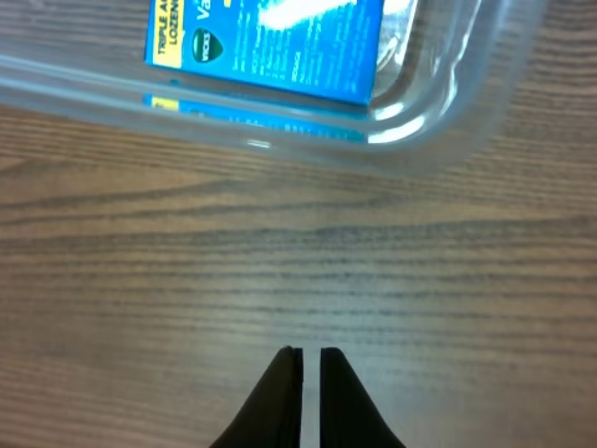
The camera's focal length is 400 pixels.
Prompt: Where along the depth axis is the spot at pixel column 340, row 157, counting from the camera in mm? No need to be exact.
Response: About 179 mm.

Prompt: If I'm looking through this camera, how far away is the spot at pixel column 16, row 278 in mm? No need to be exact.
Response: About 227 mm.

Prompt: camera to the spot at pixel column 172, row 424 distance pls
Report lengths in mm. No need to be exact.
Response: About 241 mm.

